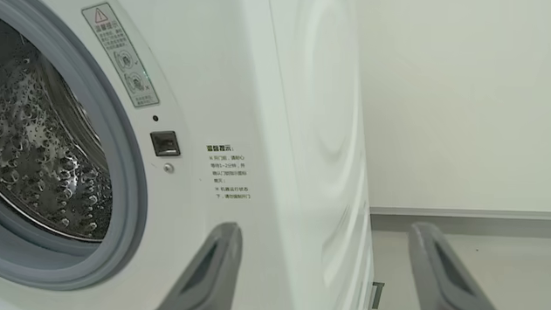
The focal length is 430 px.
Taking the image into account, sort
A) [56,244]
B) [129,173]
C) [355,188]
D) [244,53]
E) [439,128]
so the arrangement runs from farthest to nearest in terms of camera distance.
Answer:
[439,128] > [355,188] > [56,244] > [129,173] > [244,53]

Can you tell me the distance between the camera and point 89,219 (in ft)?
1.672

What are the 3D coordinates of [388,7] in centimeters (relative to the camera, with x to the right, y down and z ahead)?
(20.6, -27.0, 83.8)

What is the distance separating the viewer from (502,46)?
79.3cm

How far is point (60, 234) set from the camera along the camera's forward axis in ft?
1.715

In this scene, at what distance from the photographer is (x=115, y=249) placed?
0.409 meters

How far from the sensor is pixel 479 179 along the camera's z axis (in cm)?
88.8

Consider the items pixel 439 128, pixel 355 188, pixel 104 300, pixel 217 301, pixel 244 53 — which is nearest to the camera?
pixel 217 301

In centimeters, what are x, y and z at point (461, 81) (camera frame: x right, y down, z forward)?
(35.3, -14.1, 83.6)

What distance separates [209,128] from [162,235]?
0.128 metres

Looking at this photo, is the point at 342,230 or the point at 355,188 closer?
the point at 342,230

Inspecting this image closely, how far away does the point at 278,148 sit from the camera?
1.080 feet

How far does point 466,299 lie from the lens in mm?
81

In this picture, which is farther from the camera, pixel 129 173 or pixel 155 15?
pixel 129 173

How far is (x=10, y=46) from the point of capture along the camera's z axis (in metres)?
0.503

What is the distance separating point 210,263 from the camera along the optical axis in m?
0.092

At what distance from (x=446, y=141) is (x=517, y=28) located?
235 millimetres

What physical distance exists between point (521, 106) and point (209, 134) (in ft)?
2.358

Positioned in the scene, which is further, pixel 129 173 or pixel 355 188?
pixel 355 188

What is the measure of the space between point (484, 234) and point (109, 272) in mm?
851

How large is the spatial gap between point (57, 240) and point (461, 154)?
0.750 metres

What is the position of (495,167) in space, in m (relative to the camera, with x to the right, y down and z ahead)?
(0.451, 0.023, 0.869)

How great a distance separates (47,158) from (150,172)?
237 mm
